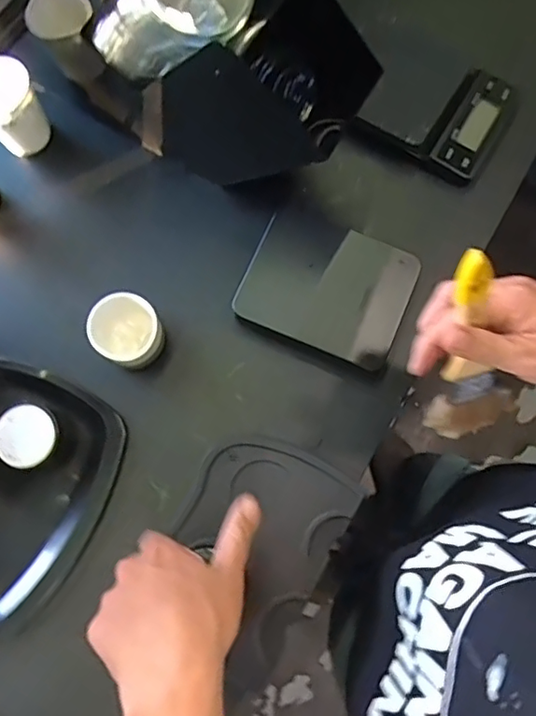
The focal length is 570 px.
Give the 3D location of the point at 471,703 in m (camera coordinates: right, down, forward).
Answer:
(0.100, 0.170, 0.279)

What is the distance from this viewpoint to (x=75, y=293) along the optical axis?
62.6 cm

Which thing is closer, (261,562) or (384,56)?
(261,562)

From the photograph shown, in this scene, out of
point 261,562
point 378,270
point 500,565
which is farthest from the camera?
point 378,270

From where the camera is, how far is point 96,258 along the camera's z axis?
25.07 inches

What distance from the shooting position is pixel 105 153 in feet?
2.093

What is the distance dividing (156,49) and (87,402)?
32.4 centimetres

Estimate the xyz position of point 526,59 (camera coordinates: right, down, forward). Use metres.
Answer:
(0.525, -0.607, 1.152)

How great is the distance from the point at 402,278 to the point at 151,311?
24.9 centimetres

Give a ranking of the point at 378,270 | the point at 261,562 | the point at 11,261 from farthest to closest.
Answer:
the point at 11,261
the point at 378,270
the point at 261,562

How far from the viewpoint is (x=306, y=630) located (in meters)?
1.365

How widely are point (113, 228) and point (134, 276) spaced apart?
0.206ft

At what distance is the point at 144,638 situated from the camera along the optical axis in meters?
0.332

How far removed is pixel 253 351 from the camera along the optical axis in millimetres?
581

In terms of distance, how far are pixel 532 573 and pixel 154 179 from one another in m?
0.523

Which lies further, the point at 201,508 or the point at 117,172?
the point at 117,172

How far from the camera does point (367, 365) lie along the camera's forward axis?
1.779 ft

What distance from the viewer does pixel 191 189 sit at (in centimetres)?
62.2

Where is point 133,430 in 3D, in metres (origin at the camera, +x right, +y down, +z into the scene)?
(-0.133, 0.071, 0.558)

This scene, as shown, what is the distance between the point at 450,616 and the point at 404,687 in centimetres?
9.6

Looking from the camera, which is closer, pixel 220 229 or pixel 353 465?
pixel 353 465

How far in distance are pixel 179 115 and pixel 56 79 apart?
147mm

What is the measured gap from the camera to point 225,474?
0.544 m
